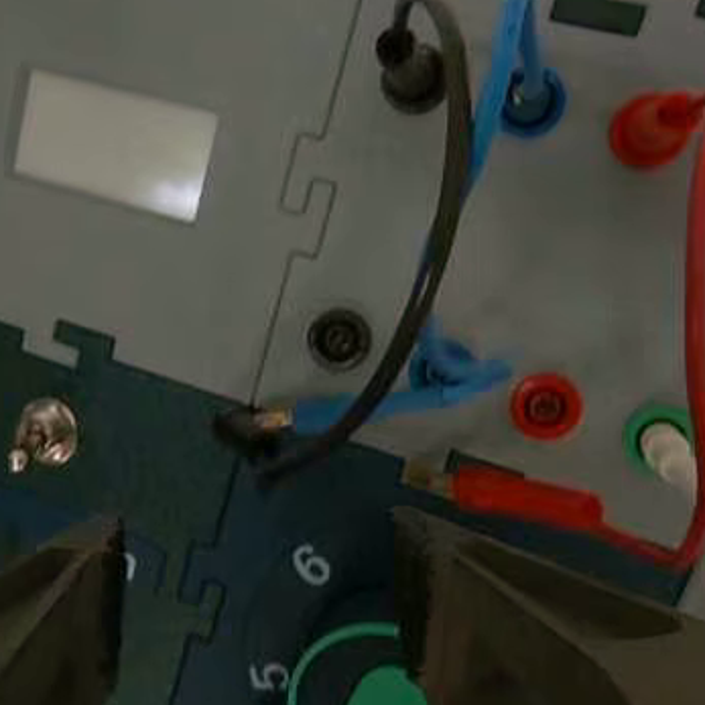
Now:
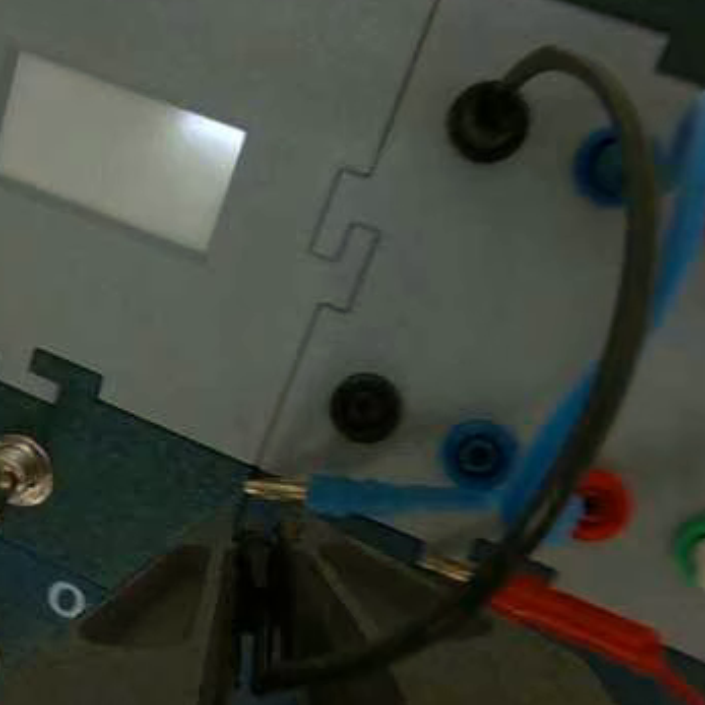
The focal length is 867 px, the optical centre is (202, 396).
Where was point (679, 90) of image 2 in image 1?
[570, 32]
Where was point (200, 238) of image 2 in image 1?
[188, 209]
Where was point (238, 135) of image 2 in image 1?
[213, 117]
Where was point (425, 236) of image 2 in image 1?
[375, 183]
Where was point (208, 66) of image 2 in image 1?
[183, 62]
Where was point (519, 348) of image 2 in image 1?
[465, 271]
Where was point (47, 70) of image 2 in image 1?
[55, 82]
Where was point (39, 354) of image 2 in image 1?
[61, 325]
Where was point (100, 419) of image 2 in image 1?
[114, 377]
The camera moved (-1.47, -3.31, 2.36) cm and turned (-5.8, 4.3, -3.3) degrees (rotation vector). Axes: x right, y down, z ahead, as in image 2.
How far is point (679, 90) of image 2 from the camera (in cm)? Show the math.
Match in image 1: (570, 32)
Lens distortion: small
With the camera's turn undone = (570, 32) rotated by (5.8, -4.3, 3.3) degrees = (534, -42)
Parallax in x = 534 − 679 = -145 px
Pixels from centre = 534 − 202 = 332 px
Depth = (focal length × move right − pixels from centre × move ahead) ÷ parallax = (867 × (-1.47) − 332 × 2.36) ÷ (-145) = (-1274.49 − 783.52) ÷ (-145) = -2058.01 ÷ (-145) = 14.2 cm
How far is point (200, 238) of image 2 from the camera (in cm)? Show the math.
Match in image 1: (188, 209)
Lens distortion: small
With the camera's turn undone = (188, 209) rotated by (5.8, -4.3, 3.3) degrees = (135, 111)
Parallax in y = 111 − 238 = -127 px
Pixels from centre = 111 − 396 = -285 px
Depth = (focal length × move down − pixels from centre × move ahead) ÷ parallax = (867 × (-3.31) − (-285) × 2.36) ÷ (-127) = (-2869.77 − (-672.6)) ÷ (-127) = -2197.17 ÷ (-127) = 17.3 cm
